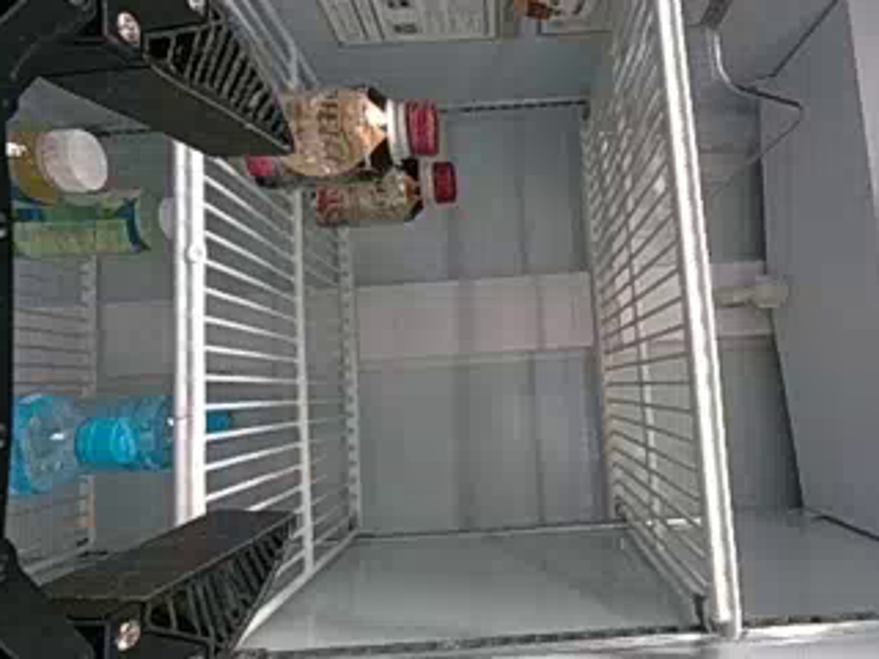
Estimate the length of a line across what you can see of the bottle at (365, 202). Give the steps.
Actual span ~ 12.7 cm
Edge pixels: (316, 217), (453, 178)
Span in the image = sqrt((453 - 316)**2 + (217 - 178)**2) = 142 px
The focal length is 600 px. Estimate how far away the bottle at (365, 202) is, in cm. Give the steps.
Distance = focal length * actual span / span in the image = 600 * 12.7 / 142 = 53.7 cm
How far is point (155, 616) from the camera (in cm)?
11.5
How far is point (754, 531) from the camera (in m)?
0.558
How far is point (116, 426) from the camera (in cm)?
37.3
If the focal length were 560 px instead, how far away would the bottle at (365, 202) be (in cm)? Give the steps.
Distance = focal length * actual span / span in the image = 560 * 12.7 / 142 = 50.1 cm
